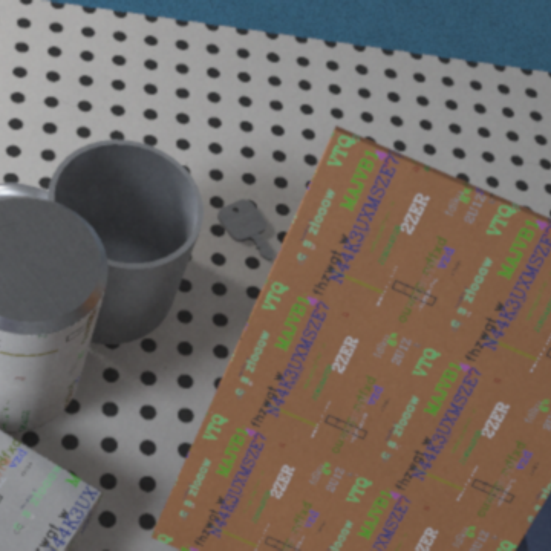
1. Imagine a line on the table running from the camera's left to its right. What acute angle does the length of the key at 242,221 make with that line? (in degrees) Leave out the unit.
54
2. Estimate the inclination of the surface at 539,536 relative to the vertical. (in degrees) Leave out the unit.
90
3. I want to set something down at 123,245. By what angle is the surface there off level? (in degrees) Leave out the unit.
0
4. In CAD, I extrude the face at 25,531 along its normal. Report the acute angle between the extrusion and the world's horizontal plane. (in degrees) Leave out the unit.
90
